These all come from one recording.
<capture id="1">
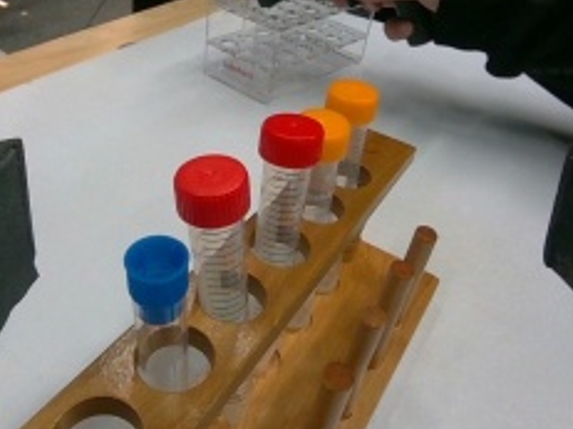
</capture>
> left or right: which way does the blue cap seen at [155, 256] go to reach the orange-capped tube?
Right.
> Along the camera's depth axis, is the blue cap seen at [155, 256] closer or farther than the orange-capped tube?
Closer.
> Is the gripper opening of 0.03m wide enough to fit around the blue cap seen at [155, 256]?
Yep.
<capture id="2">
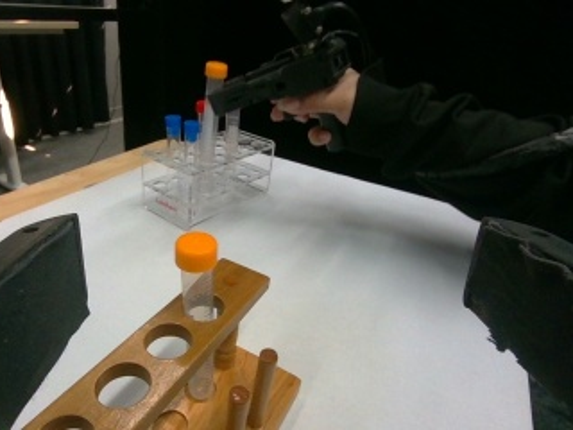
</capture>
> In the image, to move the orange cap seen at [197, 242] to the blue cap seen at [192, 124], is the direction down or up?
Up.
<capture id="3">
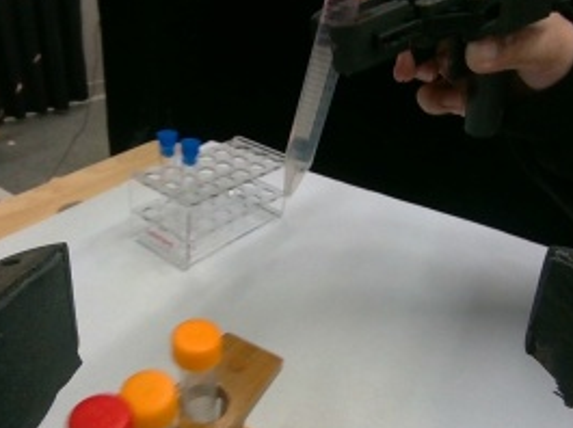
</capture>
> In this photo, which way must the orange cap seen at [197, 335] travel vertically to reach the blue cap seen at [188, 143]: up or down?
Up.
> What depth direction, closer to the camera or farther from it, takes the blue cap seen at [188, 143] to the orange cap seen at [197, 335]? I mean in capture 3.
Closer.
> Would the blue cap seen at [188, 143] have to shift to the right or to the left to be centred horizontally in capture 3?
Right.
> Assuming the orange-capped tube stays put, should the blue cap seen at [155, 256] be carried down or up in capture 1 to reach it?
Up.
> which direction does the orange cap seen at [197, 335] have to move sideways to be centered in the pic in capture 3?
Right.
